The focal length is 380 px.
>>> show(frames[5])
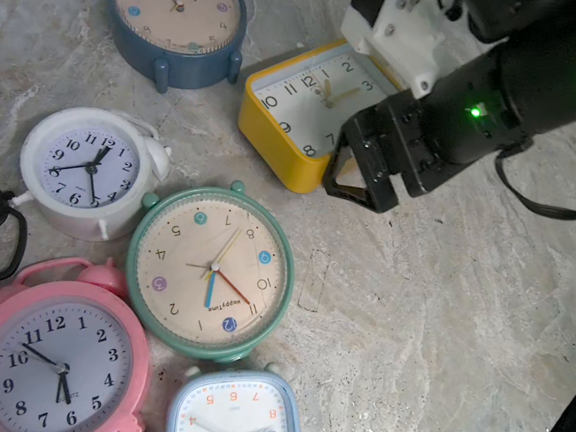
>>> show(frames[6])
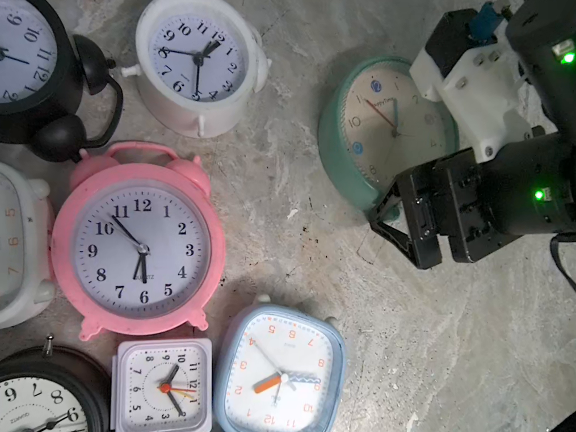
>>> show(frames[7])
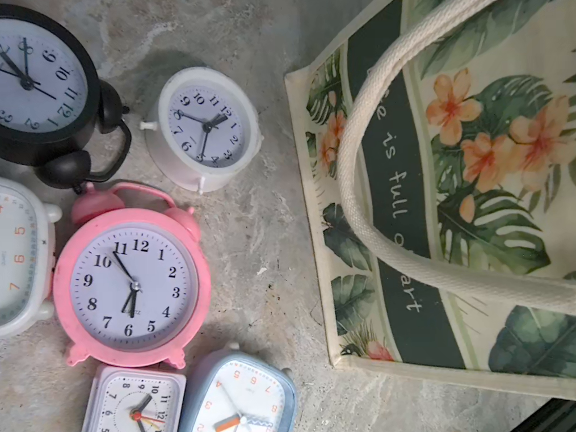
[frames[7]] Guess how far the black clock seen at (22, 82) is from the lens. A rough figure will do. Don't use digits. two hundred sixty-eight millimetres
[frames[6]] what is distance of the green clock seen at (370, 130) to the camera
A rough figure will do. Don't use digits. three hundred twenty-eight millimetres
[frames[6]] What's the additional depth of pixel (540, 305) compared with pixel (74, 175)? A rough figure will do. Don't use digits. one hundred twenty-four millimetres
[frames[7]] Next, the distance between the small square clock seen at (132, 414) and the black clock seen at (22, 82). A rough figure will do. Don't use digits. two hundred twenty-five millimetres
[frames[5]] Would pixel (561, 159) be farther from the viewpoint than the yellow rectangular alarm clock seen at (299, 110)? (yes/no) yes
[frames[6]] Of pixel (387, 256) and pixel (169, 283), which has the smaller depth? pixel (169, 283)
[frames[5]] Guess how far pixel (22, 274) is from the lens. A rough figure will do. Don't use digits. two hundred seventy-seven millimetres
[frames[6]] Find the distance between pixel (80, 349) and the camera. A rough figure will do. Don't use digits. two hundred fifty-five millimetres
